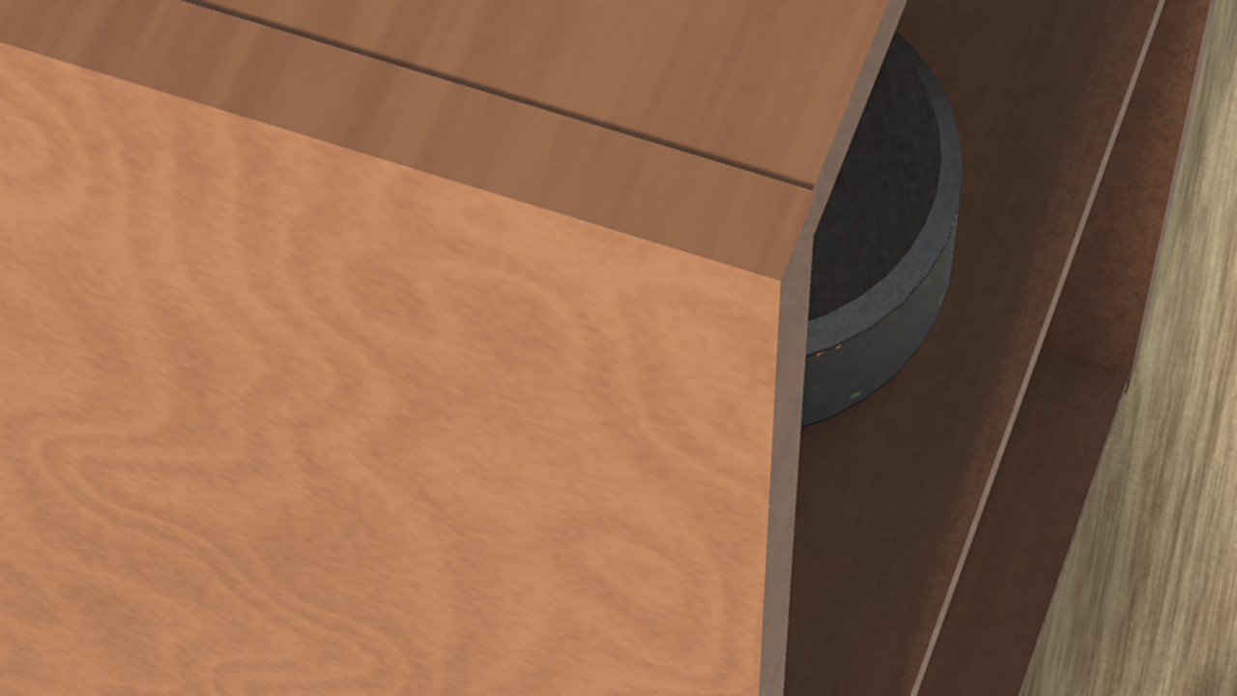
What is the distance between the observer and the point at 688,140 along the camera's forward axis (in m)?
0.392

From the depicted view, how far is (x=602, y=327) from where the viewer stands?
403 millimetres

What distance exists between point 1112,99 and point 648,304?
36.4 cm

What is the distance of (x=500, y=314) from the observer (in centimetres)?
40.9

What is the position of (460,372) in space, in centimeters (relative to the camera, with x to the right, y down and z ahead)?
(-1.7, 0.3, 42.3)

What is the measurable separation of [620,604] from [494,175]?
0.280 feet

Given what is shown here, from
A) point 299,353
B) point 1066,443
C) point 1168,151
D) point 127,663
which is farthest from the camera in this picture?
point 1066,443

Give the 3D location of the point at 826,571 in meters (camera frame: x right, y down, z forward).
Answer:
(0.037, 0.040, 0.696)

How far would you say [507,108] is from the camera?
0.393m

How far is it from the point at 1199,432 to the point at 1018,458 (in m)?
0.054

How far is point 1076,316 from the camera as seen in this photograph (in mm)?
1038

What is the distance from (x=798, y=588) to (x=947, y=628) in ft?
1.073

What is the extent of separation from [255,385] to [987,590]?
0.596 meters

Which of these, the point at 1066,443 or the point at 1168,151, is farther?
the point at 1066,443

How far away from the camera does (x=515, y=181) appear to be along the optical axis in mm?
389

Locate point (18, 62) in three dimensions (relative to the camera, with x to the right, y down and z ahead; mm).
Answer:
(-62, -29, 400)

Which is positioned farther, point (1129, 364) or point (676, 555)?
point (1129, 364)

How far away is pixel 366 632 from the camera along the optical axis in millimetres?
493

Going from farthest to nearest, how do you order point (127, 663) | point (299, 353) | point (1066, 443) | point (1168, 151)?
point (1066, 443) > point (1168, 151) > point (127, 663) > point (299, 353)

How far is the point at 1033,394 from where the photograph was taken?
105.0 centimetres

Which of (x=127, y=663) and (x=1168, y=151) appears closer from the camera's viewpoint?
(x=127, y=663)

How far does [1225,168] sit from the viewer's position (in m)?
1.098

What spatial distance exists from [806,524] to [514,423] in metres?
0.276
